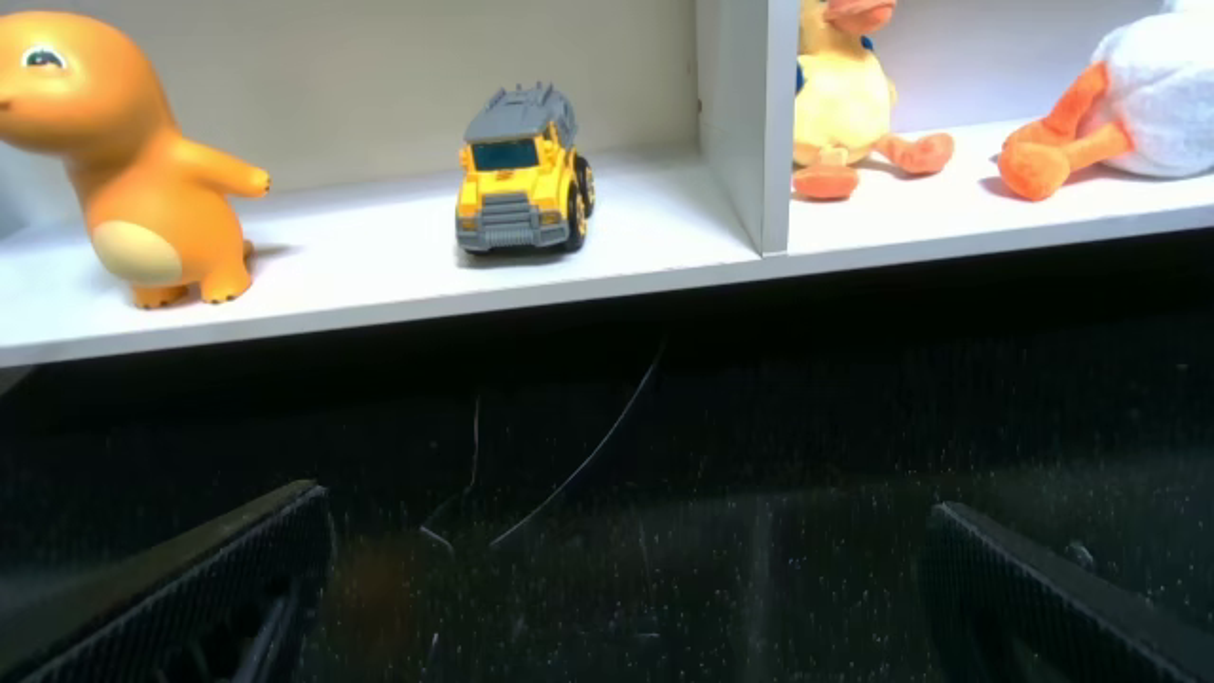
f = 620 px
[request] Suppose this picture is shown in a mirrored, selfie-style preview. Does the yellow truck seen at (524, 207) appear on the right or left side of the white duck plush seen at (1127, 122)?
[reply] right
[request] If the arm must stay on the far side of the orange dinosaur toy seen at (86, 114) from the white duck plush seen at (1127, 122), which side of the orange dinosaur toy seen at (86, 114) should it be on, right or left?
[reply] left
[request] Would turning the camera to the left make the orange dinosaur toy seen at (86, 114) drift toward the edge of the frame?
[reply] no
[request] For a person facing the camera, which one is on their left, the yellow truck seen at (524, 207) or the yellow duck seen at (845, 95)?
[reply] the yellow duck
